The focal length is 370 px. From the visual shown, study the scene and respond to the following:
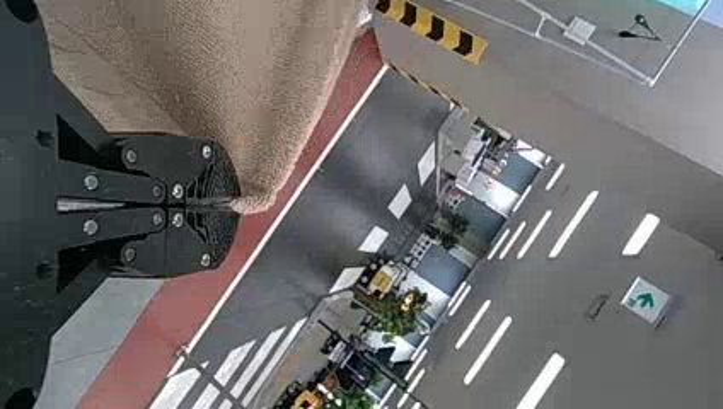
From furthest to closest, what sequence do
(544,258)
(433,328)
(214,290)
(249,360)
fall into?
(433,328), (544,258), (249,360), (214,290)

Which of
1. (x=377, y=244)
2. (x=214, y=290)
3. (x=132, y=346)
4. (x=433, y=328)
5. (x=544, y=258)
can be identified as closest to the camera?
(x=132, y=346)

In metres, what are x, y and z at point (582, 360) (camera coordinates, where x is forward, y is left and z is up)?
(3.112, -1.825, -1.337)

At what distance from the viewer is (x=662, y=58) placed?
1834 mm

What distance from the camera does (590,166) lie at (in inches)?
93.44

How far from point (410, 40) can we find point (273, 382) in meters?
6.715

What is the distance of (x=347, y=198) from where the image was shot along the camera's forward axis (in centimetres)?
435.0

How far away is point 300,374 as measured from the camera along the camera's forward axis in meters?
8.943

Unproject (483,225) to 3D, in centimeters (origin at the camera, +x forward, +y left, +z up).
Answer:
(1427.7, -448.6, -88.1)

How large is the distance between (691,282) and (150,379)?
3.944 metres

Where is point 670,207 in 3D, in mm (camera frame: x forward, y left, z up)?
(2214, -1834, -25)

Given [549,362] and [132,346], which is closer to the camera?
[132,346]

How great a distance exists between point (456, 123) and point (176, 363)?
5683 millimetres

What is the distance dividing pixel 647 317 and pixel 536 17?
6.865 feet

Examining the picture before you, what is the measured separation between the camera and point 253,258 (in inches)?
121.90

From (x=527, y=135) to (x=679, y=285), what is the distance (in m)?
1.507

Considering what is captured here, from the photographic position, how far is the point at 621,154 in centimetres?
204.6

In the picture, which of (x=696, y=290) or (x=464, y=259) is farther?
(x=464, y=259)

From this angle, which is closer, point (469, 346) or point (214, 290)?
point (214, 290)

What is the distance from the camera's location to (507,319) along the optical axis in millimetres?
5957

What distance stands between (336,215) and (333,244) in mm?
760

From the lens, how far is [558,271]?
17.003ft

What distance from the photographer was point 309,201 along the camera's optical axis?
3445 millimetres
